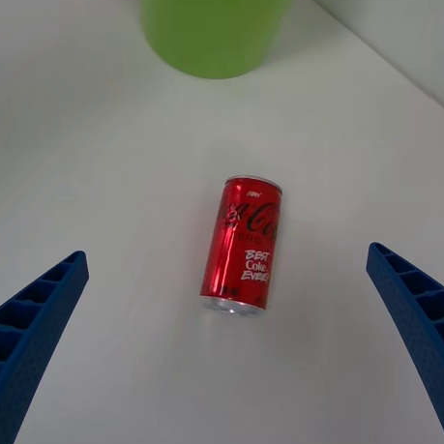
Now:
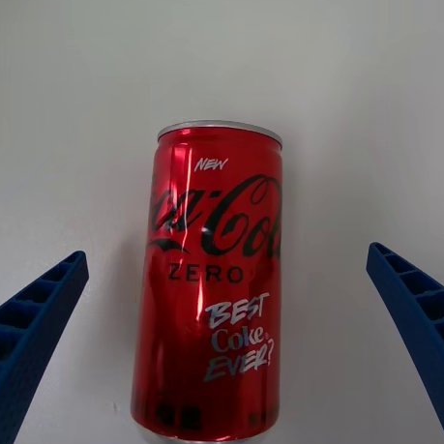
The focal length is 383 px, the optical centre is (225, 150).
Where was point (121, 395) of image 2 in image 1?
[186, 302]
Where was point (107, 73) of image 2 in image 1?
[198, 145]
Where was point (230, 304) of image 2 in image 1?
[254, 251]
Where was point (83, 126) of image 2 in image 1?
[183, 169]
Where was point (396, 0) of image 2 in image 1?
[347, 135]
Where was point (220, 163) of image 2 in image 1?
[257, 194]
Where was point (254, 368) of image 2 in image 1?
[260, 280]
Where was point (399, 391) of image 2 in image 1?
[321, 329]
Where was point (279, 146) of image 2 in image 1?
[280, 193]
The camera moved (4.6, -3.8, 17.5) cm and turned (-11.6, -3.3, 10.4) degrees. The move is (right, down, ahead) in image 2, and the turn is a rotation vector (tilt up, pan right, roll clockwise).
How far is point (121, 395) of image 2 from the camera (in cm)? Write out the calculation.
Same point in image 1: (186, 302)
Lens distortion: small
With the camera's turn undone = (186, 302) rotated by (11.6, 3.3, -10.4) degrees = (229, 220)
Parallax in y = 220 − 395 = -175 px
Pixels from centre = 220 − 150 = 70 px
Depth = (focal length × move down − pixels from centre × move ahead) ÷ parallax = (383 × (-3.8) − 70 × 17.5) ÷ (-175) = (-1455.4 − 1225) ÷ (-175) = -2680.4 ÷ (-175) = 15.3 cm
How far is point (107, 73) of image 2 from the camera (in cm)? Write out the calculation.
Same point in image 1: (198, 145)
Lens distortion: small
With the camera's turn undone = (198, 145) rotated by (11.6, 3.3, -10.4) degrees = (212, 70)
Parallax in x = 212 − 107 = 105 px
Pixels from centre = 212 − 225 = -13 px
Depth = (focal length × move right − pixels from centre × move ahead) ÷ parallax = (383 × 4.6 − (-13) × 17.5) ÷ 105 = (1761.8 − (-227.5)) ÷ 105 = 1989.3 ÷ 105 = 18.9 cm
